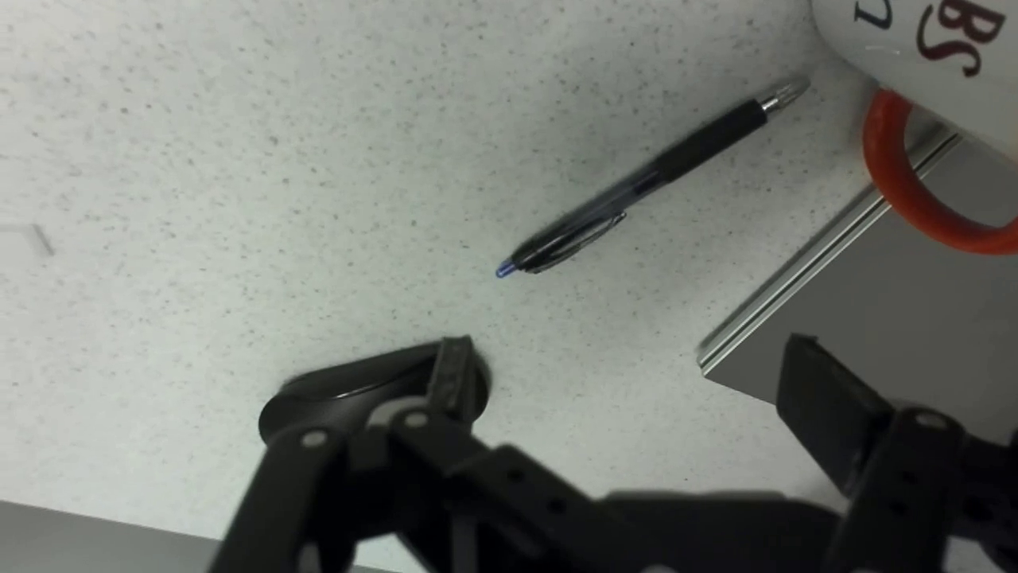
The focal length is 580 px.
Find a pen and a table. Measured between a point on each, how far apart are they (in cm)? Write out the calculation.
Pen: at (655, 176), depth ≈ 23.5 cm
Table: at (238, 176), depth ≈ 21.8 cm
Difference in the image plane ≈ 16.0 cm
Depth difference = 23.5 − 21.8 = 1.7 cm
Straight-line distance = √(difference in the image plane² + depth difference²) = √(16.0² + 1.7²) = 16.1 cm
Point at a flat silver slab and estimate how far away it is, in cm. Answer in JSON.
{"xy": [898, 309], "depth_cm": 28.0}
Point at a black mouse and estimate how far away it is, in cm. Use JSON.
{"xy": [349, 399], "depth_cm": 27.7}
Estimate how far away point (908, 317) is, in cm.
28.4
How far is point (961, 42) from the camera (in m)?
0.143
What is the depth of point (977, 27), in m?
0.137
